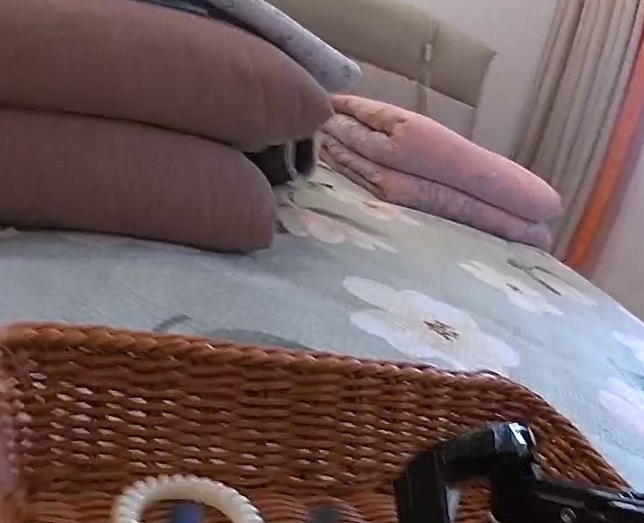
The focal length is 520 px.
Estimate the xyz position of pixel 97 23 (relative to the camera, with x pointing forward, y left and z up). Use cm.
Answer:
(40.5, 18.8, 22.4)

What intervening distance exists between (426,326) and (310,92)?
0.882ft

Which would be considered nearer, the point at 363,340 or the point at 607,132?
the point at 363,340

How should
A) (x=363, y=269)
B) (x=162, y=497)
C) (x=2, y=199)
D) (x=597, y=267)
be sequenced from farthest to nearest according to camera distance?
(x=597, y=267) → (x=363, y=269) → (x=2, y=199) → (x=162, y=497)

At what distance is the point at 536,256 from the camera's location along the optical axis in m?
1.320

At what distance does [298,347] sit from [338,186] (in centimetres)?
84.6

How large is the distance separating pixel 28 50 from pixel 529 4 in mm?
2254

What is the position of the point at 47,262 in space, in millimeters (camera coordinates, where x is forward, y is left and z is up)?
(372, 214, 7)

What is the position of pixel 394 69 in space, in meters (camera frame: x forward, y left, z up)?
(1.733, -0.260, 0.678)

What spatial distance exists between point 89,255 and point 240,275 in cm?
13.6

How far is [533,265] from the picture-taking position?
1.160 metres

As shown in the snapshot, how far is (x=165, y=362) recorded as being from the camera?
0.631 ft

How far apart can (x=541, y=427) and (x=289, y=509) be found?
148 mm

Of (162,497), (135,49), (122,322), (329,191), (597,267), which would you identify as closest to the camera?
(162,497)

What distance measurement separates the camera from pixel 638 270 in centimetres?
179.8

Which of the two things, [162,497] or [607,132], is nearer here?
[162,497]

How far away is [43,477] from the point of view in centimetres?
16.6

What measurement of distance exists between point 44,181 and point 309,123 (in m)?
0.274

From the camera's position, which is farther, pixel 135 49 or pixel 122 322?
pixel 135 49

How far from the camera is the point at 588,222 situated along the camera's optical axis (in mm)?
1912

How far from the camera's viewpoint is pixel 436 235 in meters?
1.021

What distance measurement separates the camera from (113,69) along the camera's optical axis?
41.7 cm

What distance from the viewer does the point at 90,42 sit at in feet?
1.313
